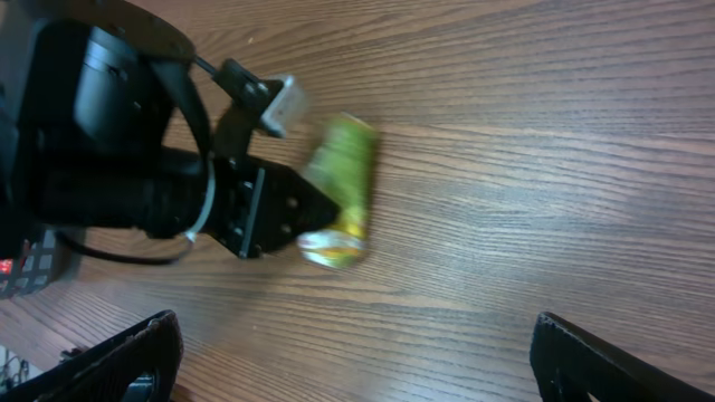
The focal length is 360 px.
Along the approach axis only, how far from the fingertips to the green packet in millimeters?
Roughly 257mm.
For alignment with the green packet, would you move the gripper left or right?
Easy: left.
